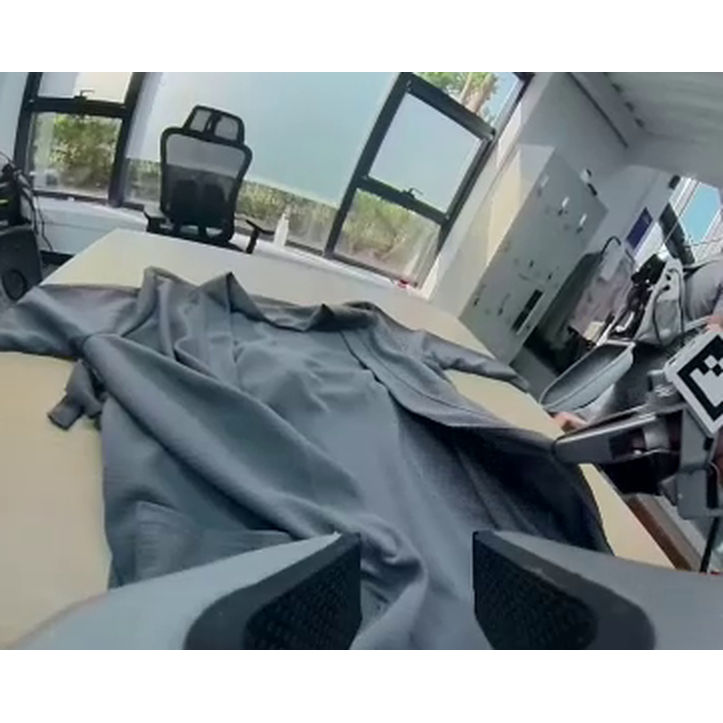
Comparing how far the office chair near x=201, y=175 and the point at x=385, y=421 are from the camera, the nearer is the point at x=385, y=421.
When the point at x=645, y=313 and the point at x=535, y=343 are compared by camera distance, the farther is the point at x=535, y=343.
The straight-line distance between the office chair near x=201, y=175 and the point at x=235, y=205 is 0.26 metres.
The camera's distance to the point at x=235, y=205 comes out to 1.65 metres.
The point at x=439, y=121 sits 1.98 metres from the camera.
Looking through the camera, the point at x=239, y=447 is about 0.26 metres away.
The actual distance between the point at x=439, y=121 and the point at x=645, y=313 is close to 2.09 metres.
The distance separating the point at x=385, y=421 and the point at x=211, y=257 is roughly 0.55 metres.
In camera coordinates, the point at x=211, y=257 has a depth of 0.65 metres.
